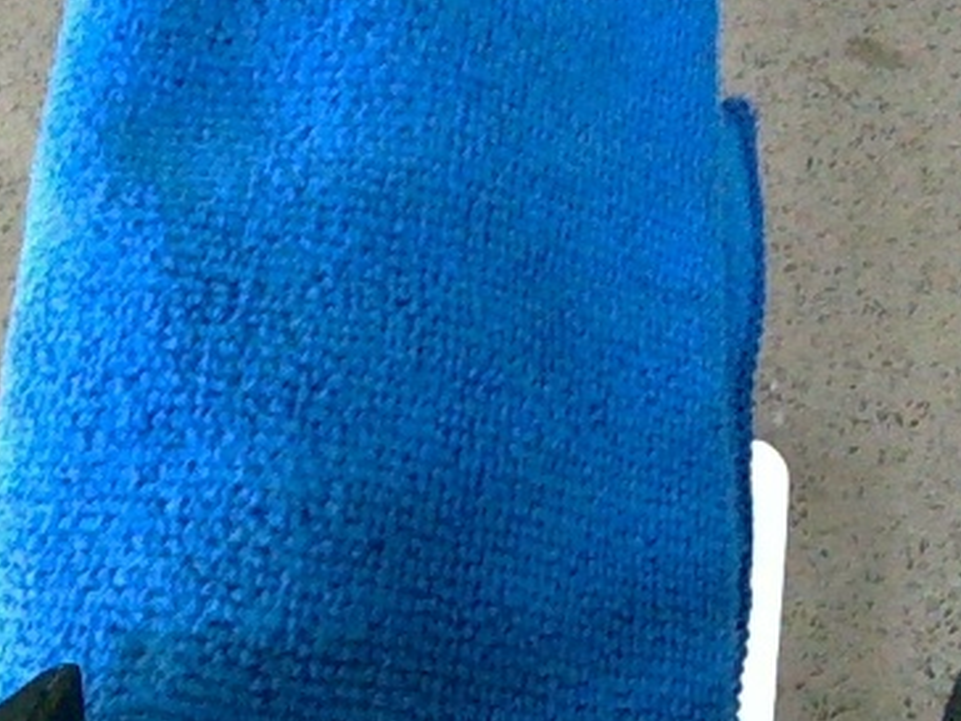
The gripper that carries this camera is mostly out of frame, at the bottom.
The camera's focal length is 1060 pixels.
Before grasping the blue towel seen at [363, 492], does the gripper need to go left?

Yes

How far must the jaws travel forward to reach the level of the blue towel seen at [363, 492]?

0.6 inches

